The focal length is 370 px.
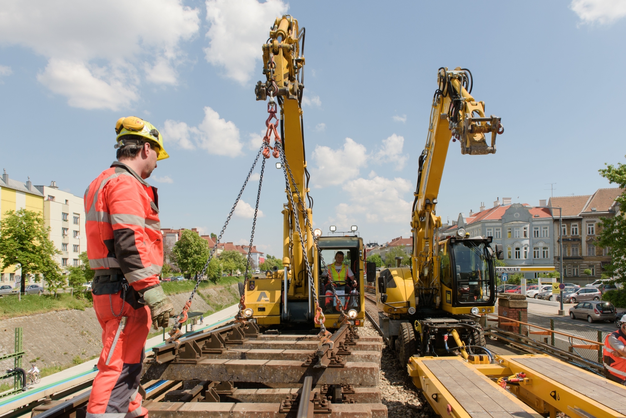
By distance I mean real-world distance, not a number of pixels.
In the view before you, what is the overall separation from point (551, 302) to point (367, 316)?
21.0 meters

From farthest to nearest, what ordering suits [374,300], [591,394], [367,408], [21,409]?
1. [374,300]
2. [21,409]
3. [591,394]
4. [367,408]

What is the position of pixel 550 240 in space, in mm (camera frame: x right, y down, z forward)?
(33869, 4534, 53281)

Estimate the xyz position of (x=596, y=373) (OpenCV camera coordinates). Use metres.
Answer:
(5.61, 3.24, 7.39)

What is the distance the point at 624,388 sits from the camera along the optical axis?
4543mm

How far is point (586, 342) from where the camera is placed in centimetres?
938

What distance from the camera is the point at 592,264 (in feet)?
168

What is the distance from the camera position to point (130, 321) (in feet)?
8.05

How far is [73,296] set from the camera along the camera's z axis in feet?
77.3

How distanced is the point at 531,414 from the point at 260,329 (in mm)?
5619

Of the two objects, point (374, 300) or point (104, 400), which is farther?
point (374, 300)

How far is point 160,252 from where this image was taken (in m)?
2.79

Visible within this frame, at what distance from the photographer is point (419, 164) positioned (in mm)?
11625

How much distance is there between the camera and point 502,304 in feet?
44.4

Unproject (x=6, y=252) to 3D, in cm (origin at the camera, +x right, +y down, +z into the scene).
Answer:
(-1660, 238, 2027)

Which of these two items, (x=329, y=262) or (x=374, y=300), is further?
(x=374, y=300)

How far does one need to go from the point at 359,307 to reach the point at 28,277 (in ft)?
78.5

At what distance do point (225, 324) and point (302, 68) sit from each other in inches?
206

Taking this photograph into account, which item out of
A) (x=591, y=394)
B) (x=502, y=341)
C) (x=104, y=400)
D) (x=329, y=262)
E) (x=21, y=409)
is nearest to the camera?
(x=104, y=400)

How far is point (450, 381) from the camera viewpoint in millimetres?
5230

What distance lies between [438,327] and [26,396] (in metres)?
8.30

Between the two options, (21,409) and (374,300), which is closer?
(21,409)

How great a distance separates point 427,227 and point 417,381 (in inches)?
205
